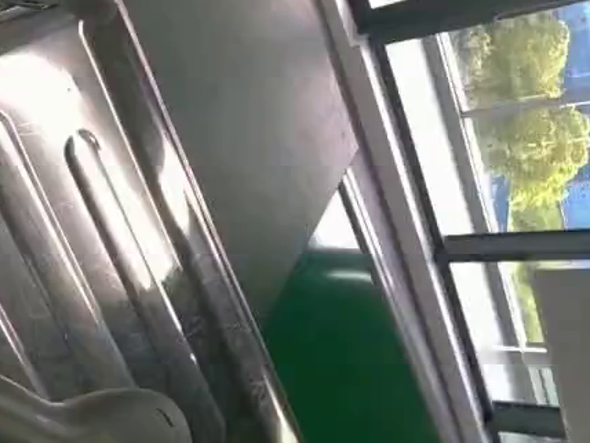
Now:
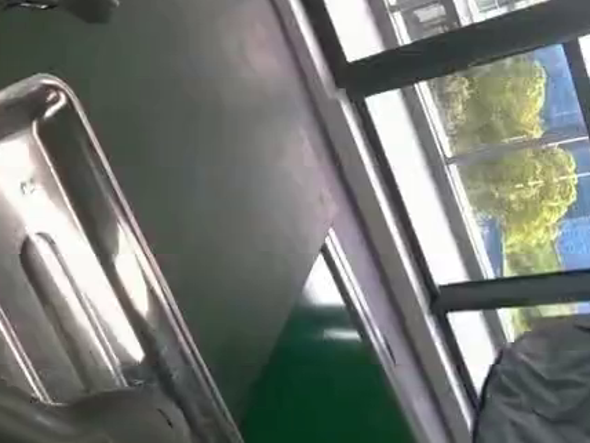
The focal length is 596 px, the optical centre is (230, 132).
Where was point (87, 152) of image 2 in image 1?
[131, 59]
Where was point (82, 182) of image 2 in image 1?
[124, 89]
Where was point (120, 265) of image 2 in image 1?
[158, 174]
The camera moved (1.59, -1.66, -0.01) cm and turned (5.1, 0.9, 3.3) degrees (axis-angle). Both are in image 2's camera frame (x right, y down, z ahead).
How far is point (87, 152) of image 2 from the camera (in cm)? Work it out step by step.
Same point in image 1: (131, 59)
Lens distortion: small
Corrected for the turn = (131, 59) rotated by (-5.1, -0.9, -3.3) degrees = (120, 118)
Parallax in y = 118 − 152 = -34 px
Pixels from centre = 118 − 132 = -14 px
Depth = (focal length × move down − pixels from centre × move ahead) / parallax = (596 × (-1.66) − (-14) × (-0.01)) / (-34) = (-989.36 − 0.14) / (-34) = -989.5 / (-34) = 29.1 cm
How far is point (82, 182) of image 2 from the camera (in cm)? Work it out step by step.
Same point in image 1: (124, 89)
Lens distortion: small
Corrected for the turn = (124, 89) rotated by (-5.1, -0.9, -3.3) degrees = (114, 148)
Parallax in y = 148 − 182 = -34 px
Pixels from centre = 148 − 132 = 16 px
Depth = (focal length × move down − pixels from centre × move ahead) / parallax = (596 × (-1.66) − 16 × (-0.01)) / (-34) = (-989.36 − (-0.16)) / (-34) = -989.2 / (-34) = 29.1 cm
